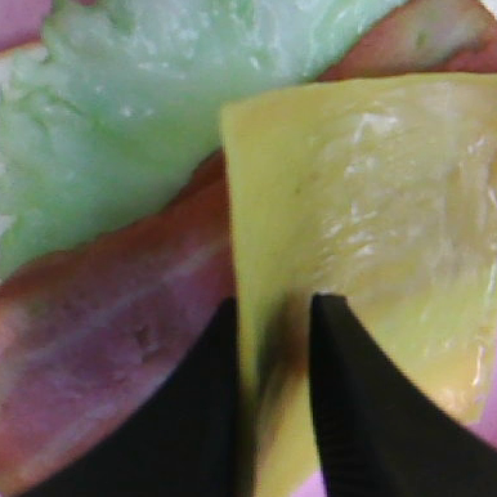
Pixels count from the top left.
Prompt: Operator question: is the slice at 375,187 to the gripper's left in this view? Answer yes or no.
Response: No.

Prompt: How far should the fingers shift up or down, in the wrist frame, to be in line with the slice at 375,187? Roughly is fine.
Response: 1 inch up.

